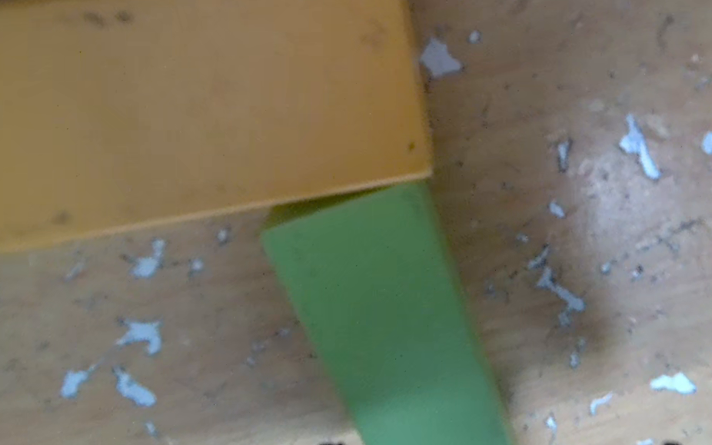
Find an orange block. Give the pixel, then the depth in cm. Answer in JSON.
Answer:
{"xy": [156, 94], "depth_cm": 7.4}

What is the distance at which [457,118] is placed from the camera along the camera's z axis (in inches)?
3.20

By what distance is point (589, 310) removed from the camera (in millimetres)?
95

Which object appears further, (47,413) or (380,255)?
(47,413)

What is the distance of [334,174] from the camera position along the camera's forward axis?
0.075 m

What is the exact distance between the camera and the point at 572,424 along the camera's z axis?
0.353 ft

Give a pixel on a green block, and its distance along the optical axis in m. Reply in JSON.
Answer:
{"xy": [404, 366], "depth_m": 0.087}

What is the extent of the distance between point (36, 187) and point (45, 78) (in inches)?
0.56

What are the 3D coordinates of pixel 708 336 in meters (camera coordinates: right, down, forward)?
(0.072, 0.023, 0.095)

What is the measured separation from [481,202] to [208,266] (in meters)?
0.048

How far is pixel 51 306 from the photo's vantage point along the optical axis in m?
0.104

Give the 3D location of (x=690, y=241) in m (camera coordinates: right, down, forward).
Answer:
(0.062, 0.004, 0.086)

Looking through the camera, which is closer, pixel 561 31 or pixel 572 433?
pixel 561 31

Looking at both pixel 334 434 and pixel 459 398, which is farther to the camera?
pixel 334 434

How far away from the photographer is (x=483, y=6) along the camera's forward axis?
73 millimetres

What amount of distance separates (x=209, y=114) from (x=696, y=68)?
7.4 cm

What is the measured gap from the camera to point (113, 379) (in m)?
0.110

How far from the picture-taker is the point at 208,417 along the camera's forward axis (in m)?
0.113
